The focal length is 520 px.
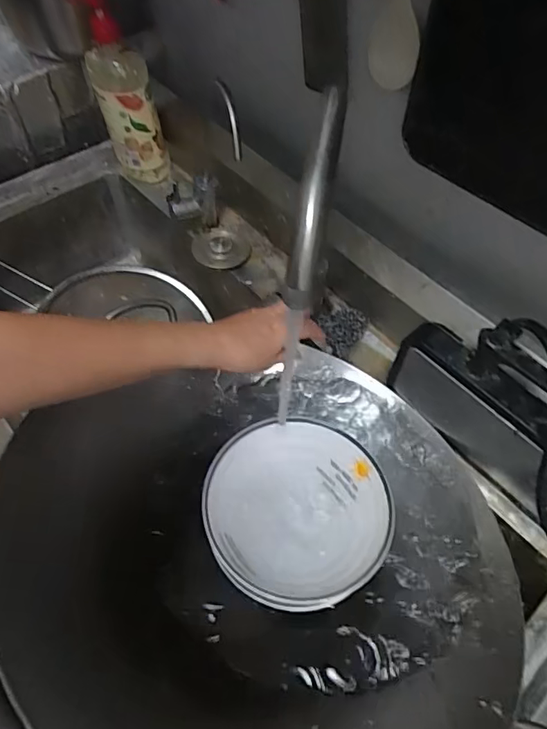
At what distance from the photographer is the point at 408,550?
0.545 m

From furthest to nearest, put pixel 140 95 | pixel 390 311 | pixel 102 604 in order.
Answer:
pixel 140 95
pixel 390 311
pixel 102 604

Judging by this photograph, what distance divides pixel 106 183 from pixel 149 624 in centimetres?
75.9

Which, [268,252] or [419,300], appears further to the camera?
[268,252]

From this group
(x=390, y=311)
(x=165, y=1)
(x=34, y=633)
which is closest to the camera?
(x=34, y=633)

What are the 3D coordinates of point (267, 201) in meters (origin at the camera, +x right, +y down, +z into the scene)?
(-0.009, -0.251, 0.784)

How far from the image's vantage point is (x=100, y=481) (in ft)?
1.825

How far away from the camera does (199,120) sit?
867mm

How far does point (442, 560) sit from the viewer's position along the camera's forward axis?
1.770 ft

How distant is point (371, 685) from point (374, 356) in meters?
0.386

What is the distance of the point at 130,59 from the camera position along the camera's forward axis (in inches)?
30.13

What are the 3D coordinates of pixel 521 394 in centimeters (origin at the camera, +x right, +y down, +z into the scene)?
(25.0, 3.0, 52.0)

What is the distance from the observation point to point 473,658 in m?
0.479

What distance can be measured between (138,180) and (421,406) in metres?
0.648

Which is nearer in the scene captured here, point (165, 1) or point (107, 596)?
point (107, 596)

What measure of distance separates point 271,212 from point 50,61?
50.3 cm

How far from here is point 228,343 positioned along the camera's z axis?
495mm

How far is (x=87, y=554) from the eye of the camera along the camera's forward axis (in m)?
0.511

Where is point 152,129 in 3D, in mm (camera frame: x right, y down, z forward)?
(-199, -388, 838)

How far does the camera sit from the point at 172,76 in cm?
110.8

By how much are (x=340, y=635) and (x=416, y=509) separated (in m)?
0.154

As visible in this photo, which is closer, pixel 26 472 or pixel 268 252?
pixel 26 472

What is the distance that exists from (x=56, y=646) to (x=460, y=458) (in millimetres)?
454
